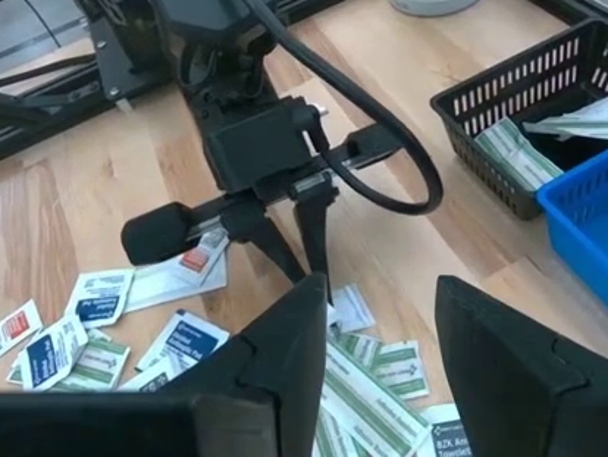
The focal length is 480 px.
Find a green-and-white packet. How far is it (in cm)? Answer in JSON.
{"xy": [389, 429], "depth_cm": 27.0}
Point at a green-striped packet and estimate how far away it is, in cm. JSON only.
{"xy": [397, 365], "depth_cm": 29.2}
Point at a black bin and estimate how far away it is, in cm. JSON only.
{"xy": [592, 62], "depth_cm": 37.6}
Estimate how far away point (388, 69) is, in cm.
46.1
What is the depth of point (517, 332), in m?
0.075
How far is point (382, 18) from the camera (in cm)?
51.2
